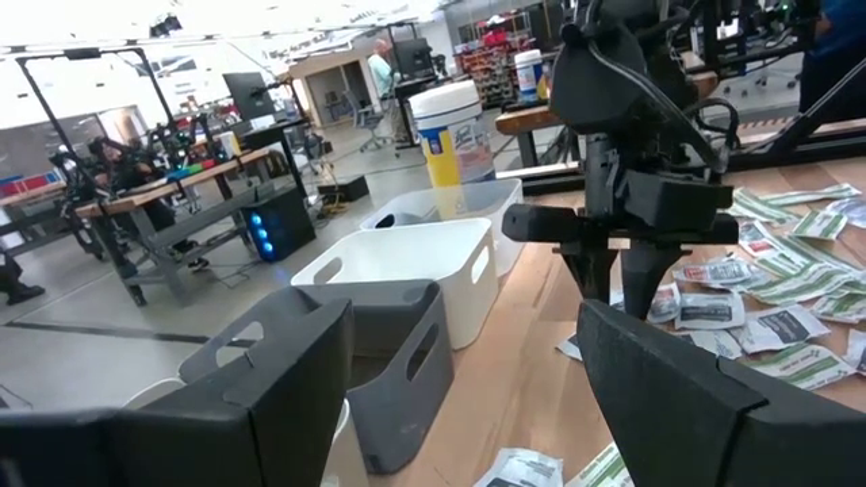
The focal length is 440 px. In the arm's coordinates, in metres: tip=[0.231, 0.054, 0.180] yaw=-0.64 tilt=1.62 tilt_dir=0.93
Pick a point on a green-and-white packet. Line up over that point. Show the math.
Green-and-white packet: pixel (807, 365)
Where the gripper would land: below the image
Error right in the image ~ 0.207 m
Error up in the image ~ 0.158 m
Image right, in the arm's axes = (cos(yaw), sin(yaw)) = (cos(-0.64), sin(-0.64)) = (0.802, -0.597)
Image up, in the arm's axes = (-sin(yaw), cos(yaw)) = (0.597, 0.802)
Move = error right * image right + error up * image up = 0.207 * (0.802, -0.597) + 0.158 * (0.597, 0.802) = (0.260, 0.003) m
New position = tip + move = (0.231, 0.054) + (0.260, 0.003) = (0.491, 0.057) m
Length of the move = sqrt(0.260**2 + 0.003**2) = 0.260 m
Lined up already (within 0.02 m)? 0.260 >= 0.02, so no
